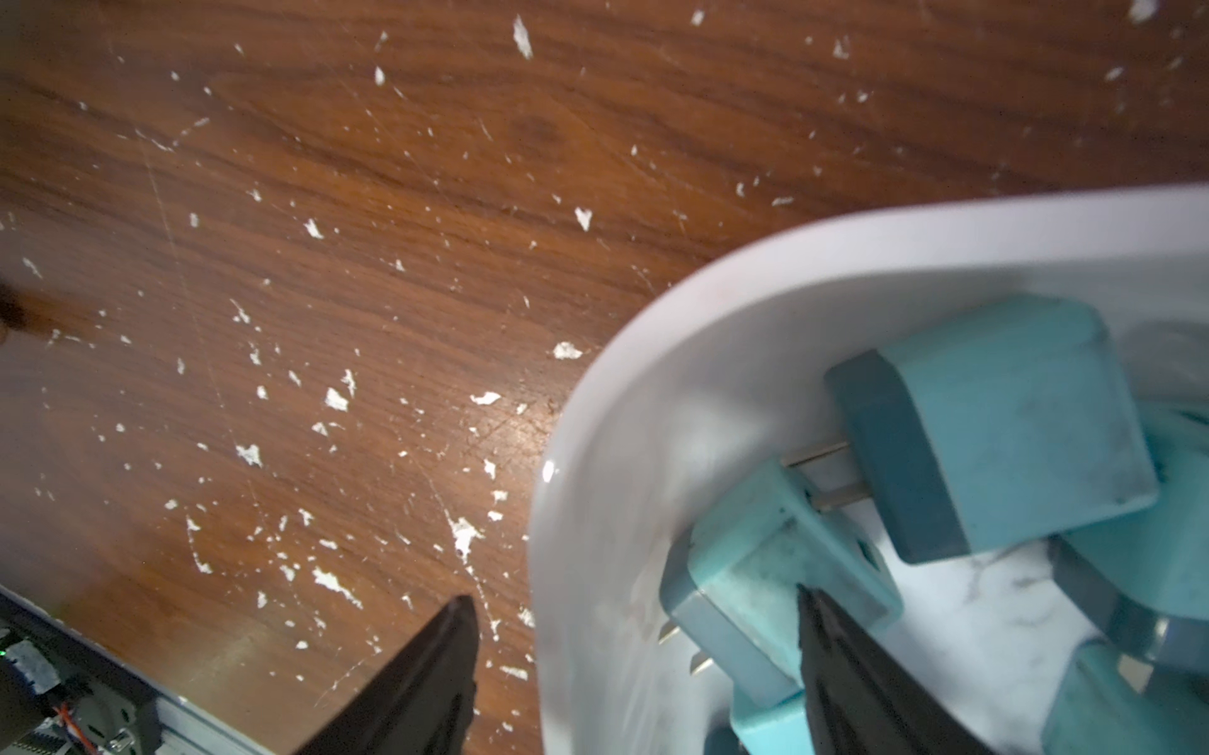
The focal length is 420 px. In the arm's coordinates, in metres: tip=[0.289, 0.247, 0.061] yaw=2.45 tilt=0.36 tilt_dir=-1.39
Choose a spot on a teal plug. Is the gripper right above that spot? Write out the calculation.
Teal plug: at (988, 413)
Spot straight below the gripper: (653, 514)
Gap right in the picture ≈ 0.068 m
Gap up in the picture ≈ 0.048 m
Picture right, in the arm's axes = (cos(yaw), sin(yaw)) = (cos(2.45), sin(2.45)) = (-0.770, 0.638)
Picture up, in the arm's axes = (-sin(yaw), cos(yaw)) = (-0.638, -0.770)
Move = gap right · picture right + gap up · picture up = 0.068 · (-0.770, 0.638) + 0.048 · (-0.638, -0.770) = (-0.083, 0.006) m
Target = tip + move = (0.289, 0.247) + (-0.083, 0.006) = (0.206, 0.253) m
Length of the move = √((-0.083)² + 0.006²) = 0.083 m
Lined up (within 0.02 m)? 0.083 ≥ 0.02, so no
